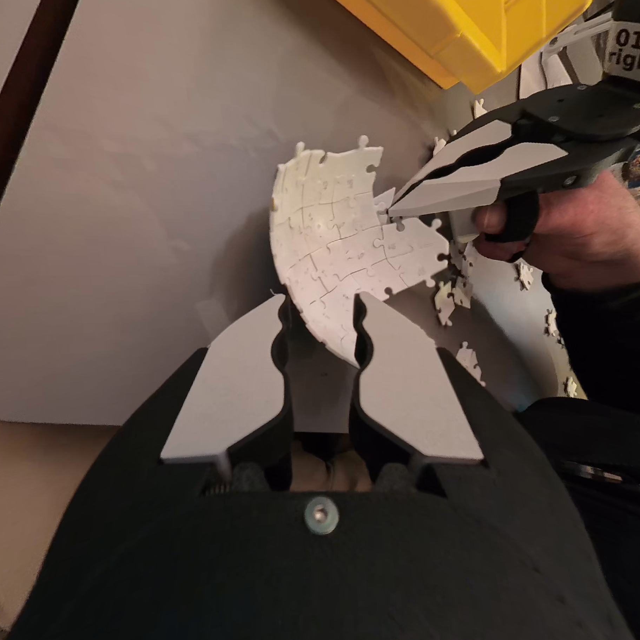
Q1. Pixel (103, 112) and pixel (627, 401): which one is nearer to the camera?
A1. Pixel (103, 112).

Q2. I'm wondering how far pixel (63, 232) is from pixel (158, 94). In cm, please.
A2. Approx. 8.2 cm.

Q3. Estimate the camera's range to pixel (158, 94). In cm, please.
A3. Approx. 14.0 cm.

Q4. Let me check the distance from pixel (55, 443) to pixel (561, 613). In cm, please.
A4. Approx. 17.9 cm.

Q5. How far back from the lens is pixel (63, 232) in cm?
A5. Approx. 12.0 cm.

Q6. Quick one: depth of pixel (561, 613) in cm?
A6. Approx. 3.9 cm.

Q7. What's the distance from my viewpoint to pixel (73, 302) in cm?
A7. Approx. 12.1 cm.

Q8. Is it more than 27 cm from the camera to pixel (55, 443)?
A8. No.

